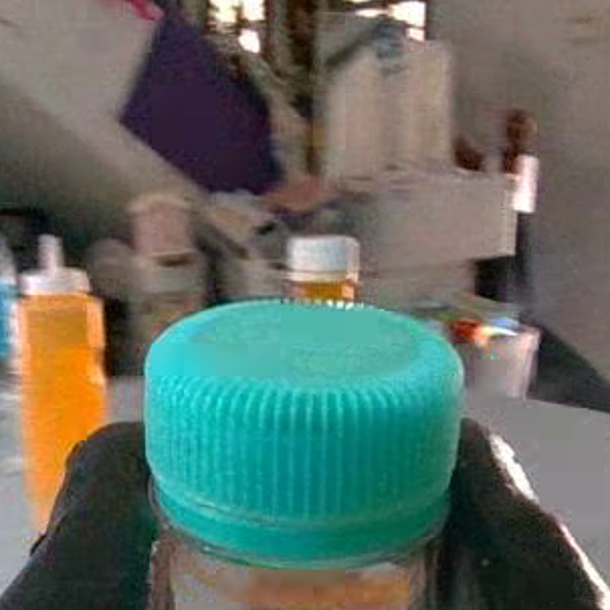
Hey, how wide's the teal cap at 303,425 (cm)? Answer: 2.8 cm.
